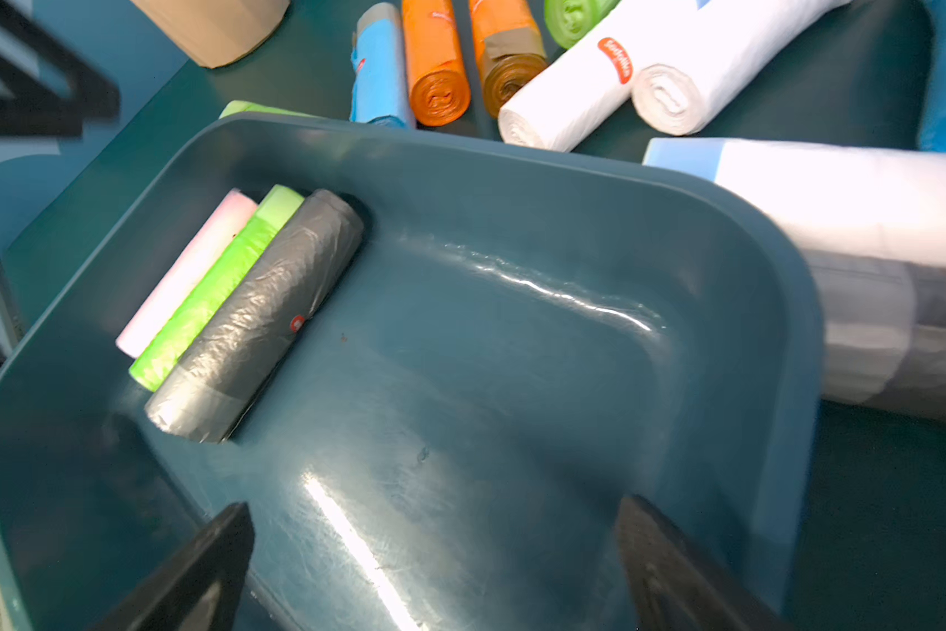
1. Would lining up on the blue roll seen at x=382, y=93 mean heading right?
No.
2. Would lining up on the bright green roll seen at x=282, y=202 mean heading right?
No.
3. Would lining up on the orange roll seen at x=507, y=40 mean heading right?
Yes.
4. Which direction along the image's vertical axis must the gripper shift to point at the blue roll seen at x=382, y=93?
up
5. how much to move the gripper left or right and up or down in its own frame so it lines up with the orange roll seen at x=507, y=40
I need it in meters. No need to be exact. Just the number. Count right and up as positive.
(0.05, 0.13)
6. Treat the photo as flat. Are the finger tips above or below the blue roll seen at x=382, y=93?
Below.
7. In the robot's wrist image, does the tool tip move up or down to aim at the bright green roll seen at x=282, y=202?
up
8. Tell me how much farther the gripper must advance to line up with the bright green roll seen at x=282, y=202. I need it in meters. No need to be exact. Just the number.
0.20
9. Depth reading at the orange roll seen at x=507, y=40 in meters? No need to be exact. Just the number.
0.25
